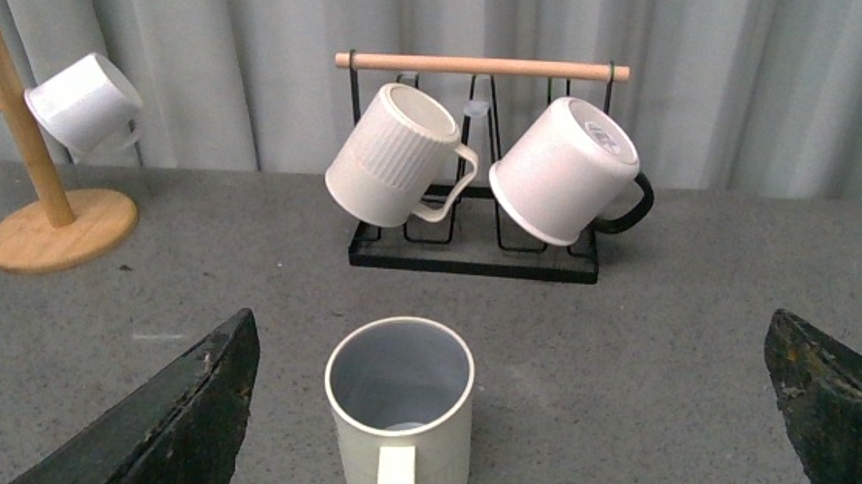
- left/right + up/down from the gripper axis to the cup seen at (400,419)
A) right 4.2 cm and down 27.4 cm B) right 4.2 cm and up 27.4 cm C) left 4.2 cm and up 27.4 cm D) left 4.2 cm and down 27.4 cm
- D) left 4.2 cm and down 27.4 cm
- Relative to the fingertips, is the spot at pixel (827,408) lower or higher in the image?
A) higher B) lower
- B) lower
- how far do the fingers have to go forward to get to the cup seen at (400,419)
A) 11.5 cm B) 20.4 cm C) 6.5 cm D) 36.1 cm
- B) 20.4 cm
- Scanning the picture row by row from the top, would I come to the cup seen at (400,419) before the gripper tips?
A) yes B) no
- B) no
